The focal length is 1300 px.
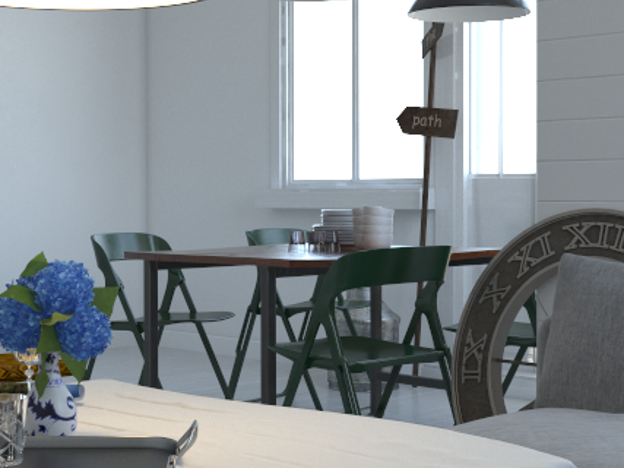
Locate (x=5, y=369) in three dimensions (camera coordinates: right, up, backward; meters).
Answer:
(-1.12, -0.49, -4.69)

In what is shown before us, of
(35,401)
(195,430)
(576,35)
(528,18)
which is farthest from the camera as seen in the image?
(528,18)

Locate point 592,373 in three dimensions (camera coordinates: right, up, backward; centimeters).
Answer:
(83, -42, -393)

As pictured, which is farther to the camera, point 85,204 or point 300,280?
point 85,204

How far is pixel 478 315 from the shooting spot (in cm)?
494

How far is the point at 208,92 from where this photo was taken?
966 cm

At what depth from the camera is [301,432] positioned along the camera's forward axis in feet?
8.55

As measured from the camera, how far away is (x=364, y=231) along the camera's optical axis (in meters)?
5.87

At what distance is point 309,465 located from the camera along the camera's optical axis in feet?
7.52

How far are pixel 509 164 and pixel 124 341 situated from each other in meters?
3.64

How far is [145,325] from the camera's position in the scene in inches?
231

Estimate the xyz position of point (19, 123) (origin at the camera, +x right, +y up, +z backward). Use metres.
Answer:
(-2.13, 0.80, -9.34)

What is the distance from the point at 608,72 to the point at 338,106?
428 cm

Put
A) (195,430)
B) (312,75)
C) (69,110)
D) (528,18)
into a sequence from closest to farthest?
(195,430)
(528,18)
(312,75)
(69,110)

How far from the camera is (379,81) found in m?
8.57

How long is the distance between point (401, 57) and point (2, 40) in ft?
9.58

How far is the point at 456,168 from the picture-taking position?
26.5ft

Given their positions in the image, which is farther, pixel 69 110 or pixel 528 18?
pixel 69 110

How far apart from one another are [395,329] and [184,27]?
3249 millimetres

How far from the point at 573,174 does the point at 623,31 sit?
54 cm

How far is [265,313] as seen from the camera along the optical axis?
209 inches

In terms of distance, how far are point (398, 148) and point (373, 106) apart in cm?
36
